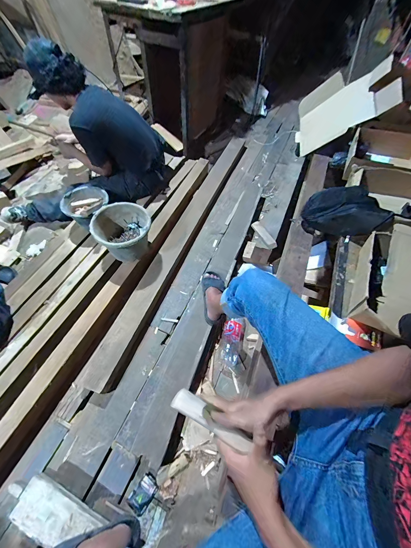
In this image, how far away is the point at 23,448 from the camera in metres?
0.926

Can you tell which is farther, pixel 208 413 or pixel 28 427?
pixel 28 427

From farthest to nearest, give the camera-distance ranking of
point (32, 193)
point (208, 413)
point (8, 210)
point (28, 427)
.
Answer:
1. point (32, 193)
2. point (8, 210)
3. point (28, 427)
4. point (208, 413)

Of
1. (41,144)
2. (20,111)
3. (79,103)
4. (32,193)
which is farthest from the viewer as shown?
(20,111)

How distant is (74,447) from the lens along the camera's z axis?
898mm

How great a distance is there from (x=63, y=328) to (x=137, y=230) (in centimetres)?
58.7

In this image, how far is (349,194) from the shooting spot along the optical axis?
794 millimetres

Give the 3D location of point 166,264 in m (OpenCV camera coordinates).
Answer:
(-0.216, -0.053, 1.302)

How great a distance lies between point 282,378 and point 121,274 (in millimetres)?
959

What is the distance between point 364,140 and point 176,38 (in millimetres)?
1178

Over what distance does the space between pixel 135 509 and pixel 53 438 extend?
1.334 ft

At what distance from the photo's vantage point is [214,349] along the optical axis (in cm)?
112.0

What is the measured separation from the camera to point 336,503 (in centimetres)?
36.3

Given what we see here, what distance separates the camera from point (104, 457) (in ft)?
2.862

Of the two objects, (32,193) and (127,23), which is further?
(32,193)

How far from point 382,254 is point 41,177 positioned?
7.103ft

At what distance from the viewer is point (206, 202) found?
4.966 feet

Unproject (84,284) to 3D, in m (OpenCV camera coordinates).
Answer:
(-0.613, 0.054, 1.185)

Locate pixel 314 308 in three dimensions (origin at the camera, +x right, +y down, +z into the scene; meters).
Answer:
(0.324, 0.101, 0.695)

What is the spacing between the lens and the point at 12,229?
145.3 cm

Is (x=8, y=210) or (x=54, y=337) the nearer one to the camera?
(x=54, y=337)

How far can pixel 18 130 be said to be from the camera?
2041 millimetres

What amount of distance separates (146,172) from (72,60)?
22.26 inches
